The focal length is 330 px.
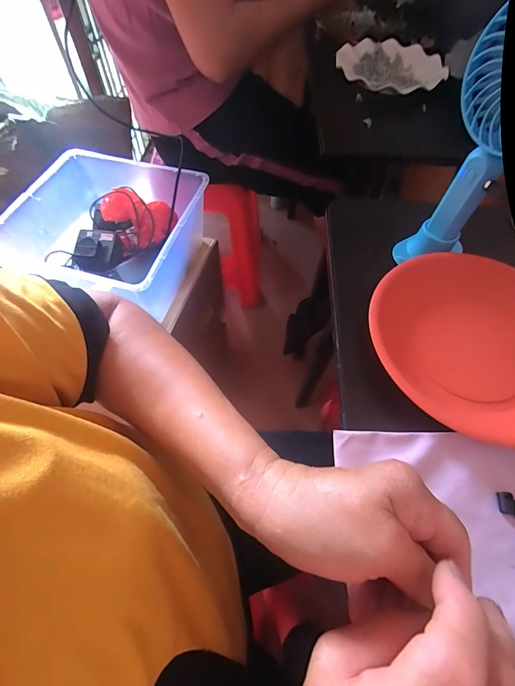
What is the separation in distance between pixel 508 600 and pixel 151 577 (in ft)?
0.759

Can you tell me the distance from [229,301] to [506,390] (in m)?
0.967

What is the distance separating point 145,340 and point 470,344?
299mm

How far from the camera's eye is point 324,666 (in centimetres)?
15.3

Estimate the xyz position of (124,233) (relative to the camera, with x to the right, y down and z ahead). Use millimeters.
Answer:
(-299, -245, 732)

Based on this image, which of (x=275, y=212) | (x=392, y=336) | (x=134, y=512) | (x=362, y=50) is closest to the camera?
(x=134, y=512)

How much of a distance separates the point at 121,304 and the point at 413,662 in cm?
29.0

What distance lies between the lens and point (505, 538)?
23.6cm

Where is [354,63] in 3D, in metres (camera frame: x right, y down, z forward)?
(0.172, -0.497, 0.580)

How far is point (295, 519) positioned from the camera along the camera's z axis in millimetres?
166

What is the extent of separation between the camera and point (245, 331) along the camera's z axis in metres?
1.246

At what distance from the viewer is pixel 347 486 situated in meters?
0.170

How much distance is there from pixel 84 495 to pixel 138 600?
61 mm

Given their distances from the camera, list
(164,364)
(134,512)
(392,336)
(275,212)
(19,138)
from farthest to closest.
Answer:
(275,212)
(19,138)
(392,336)
(164,364)
(134,512)

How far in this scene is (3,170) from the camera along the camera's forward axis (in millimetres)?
866

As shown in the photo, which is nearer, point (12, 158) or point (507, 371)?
point (507, 371)

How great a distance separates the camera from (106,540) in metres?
0.158

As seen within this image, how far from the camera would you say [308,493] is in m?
0.172

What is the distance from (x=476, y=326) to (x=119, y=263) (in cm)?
60.9

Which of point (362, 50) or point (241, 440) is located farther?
point (362, 50)

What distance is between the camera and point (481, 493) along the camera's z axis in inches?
9.76

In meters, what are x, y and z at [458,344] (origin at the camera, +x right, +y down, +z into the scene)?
(0.193, 0.001, 0.313)

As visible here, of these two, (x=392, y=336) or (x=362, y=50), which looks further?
(x=362, y=50)
